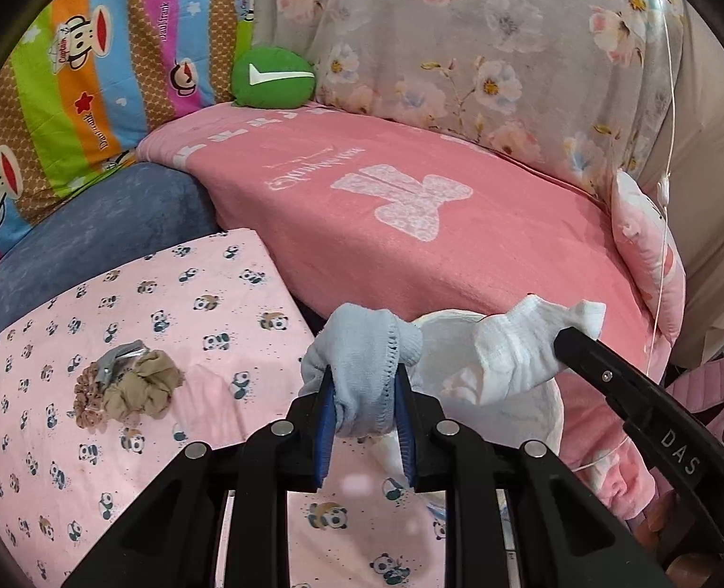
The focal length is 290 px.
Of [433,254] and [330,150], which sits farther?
[330,150]

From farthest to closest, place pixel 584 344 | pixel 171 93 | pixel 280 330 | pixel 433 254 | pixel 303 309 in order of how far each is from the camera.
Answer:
pixel 171 93
pixel 303 309
pixel 433 254
pixel 280 330
pixel 584 344

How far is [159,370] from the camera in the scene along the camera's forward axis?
23.4 cm

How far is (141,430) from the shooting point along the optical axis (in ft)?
0.706

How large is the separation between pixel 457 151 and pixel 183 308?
79.6 centimetres

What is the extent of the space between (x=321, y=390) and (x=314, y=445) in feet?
0.081

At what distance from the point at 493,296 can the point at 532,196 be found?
43.0cm

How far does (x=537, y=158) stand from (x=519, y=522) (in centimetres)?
98.5

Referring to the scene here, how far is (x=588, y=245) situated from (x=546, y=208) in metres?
0.139

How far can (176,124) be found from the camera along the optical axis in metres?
0.725

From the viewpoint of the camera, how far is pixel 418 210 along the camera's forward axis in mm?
478

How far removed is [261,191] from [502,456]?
53.7 centimetres

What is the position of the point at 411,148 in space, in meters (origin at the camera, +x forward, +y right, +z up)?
(0.709, 0.133, 0.394)

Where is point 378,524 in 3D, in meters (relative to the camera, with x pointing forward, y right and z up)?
(0.198, 0.014, -0.204)

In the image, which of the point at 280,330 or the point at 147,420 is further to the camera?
the point at 280,330

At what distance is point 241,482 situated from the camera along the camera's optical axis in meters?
0.053

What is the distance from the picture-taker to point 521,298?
36.8 cm

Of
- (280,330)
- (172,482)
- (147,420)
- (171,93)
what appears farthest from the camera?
(171,93)

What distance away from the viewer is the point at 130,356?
9.56 inches

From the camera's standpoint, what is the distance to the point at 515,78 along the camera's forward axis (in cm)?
59.0

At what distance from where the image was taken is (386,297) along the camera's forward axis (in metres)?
0.455

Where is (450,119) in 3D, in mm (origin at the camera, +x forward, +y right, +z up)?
(815, 293, 584)

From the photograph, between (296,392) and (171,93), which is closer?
(296,392)
